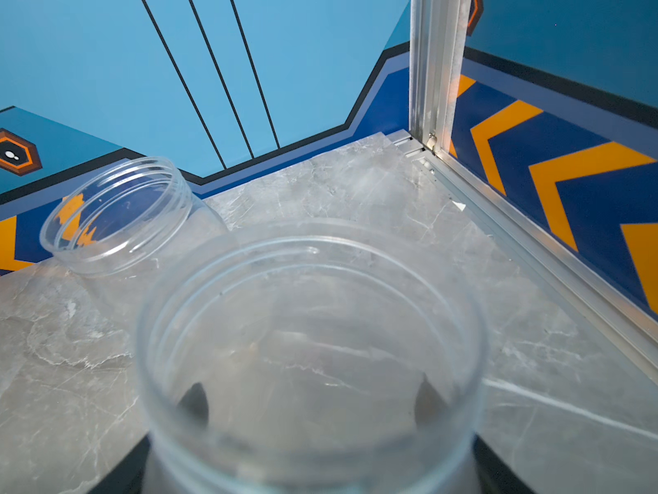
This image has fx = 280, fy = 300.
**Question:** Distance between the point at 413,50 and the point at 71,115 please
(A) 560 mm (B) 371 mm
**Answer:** (B)

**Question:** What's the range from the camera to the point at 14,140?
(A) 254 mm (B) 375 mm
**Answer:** (A)

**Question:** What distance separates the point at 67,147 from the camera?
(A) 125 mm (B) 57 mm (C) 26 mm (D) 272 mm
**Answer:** (D)

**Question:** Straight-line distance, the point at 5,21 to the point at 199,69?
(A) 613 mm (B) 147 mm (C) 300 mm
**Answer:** (B)

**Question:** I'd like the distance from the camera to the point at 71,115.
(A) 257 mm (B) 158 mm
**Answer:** (A)

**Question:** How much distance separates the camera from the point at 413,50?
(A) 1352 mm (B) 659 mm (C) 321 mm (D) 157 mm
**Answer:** (C)

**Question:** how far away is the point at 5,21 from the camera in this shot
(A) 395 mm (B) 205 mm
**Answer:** (B)

